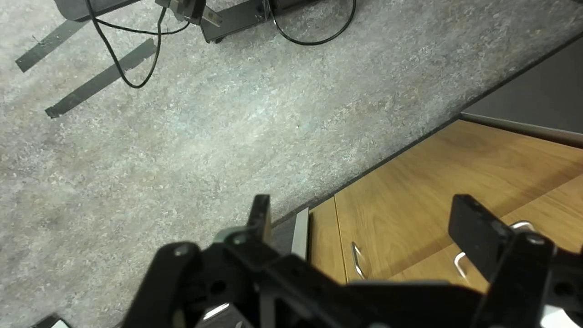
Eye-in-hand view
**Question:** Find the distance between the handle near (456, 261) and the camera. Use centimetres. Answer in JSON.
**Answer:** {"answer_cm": 46.1}

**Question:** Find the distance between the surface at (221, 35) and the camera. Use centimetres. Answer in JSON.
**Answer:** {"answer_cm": 110.5}

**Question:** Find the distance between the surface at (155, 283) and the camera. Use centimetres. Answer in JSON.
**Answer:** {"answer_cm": 9.3}

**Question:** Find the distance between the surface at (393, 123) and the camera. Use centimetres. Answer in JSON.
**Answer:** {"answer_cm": 119.1}

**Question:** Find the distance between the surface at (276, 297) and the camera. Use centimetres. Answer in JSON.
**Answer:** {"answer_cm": 9.1}

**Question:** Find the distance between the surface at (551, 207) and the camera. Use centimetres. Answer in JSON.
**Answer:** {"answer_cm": 45.8}

